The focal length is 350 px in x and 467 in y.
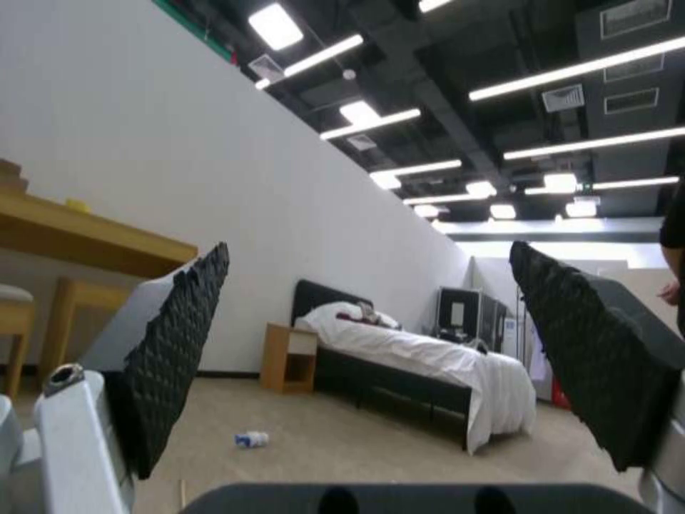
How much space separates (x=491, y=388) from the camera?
2.523 m

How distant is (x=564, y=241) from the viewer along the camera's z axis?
772.6 centimetres

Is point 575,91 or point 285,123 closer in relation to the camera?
point 285,123

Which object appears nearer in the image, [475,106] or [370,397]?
[370,397]

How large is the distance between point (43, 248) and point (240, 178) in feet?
4.902

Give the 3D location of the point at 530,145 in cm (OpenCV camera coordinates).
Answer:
(348.5, -153.0, 649.3)

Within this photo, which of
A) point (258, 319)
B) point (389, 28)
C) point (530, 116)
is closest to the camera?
point (258, 319)

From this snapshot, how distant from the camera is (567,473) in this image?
231.3 centimetres

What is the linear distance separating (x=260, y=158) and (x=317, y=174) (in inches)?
30.68

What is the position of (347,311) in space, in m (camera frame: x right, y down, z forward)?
(0.039, 0.442, 3.604)

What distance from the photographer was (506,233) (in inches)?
328.09

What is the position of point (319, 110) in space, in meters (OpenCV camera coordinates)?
(-0.488, -2.128, 6.848)

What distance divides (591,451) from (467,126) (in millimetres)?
4198

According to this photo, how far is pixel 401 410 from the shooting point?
3175 mm

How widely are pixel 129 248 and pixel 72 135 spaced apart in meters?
0.712

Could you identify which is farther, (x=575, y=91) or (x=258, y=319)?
(x=575, y=91)

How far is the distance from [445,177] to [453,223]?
1117mm

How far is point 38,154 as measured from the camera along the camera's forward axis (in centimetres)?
212.4

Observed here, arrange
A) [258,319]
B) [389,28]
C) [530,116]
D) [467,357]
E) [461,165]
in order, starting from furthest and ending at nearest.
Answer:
1. [461,165]
2. [530,116]
3. [389,28]
4. [258,319]
5. [467,357]

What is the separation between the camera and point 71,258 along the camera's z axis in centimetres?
220.2

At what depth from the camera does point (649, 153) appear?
19.283ft

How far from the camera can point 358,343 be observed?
307.7 centimetres

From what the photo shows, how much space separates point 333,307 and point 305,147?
4.414 feet
